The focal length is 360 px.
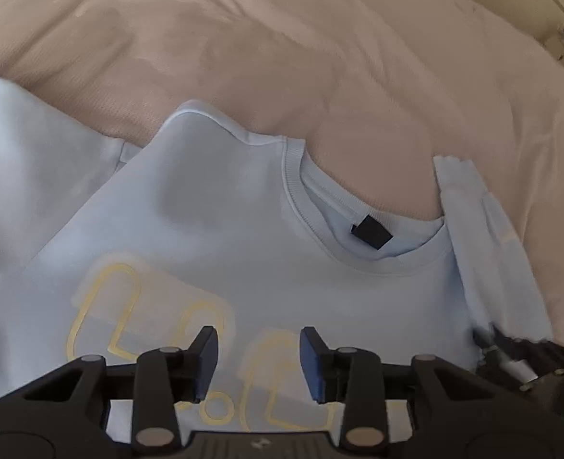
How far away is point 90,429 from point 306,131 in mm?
281

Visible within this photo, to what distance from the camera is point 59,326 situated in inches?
6.34

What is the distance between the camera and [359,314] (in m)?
0.256

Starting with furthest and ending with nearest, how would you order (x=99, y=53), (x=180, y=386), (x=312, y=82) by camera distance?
(x=312, y=82) > (x=99, y=53) > (x=180, y=386)

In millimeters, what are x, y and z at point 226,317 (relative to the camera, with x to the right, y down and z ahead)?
(-34, 53, 212)

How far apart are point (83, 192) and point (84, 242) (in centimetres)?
3.6

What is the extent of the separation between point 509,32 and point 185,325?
3.108ft

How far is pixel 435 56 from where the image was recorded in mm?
443

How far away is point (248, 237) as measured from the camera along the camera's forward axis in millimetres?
242

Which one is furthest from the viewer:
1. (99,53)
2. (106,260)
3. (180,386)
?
(99,53)

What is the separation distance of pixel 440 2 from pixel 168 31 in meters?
0.573

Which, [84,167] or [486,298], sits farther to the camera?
[486,298]

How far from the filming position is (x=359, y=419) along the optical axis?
0.217 ft

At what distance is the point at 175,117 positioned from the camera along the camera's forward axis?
0.833 feet

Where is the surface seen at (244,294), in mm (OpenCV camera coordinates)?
(-24, 41, 224)

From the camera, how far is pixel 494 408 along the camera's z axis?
0.062 meters

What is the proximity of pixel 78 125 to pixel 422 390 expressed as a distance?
25.6 cm

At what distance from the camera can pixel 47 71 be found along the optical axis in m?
0.224

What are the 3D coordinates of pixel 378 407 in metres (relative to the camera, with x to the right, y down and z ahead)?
(0.022, 0.039, 0.071)

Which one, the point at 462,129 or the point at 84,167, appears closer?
the point at 84,167

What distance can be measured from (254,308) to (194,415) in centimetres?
7.7

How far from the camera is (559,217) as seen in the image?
408 millimetres

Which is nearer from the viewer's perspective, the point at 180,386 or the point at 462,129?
the point at 180,386
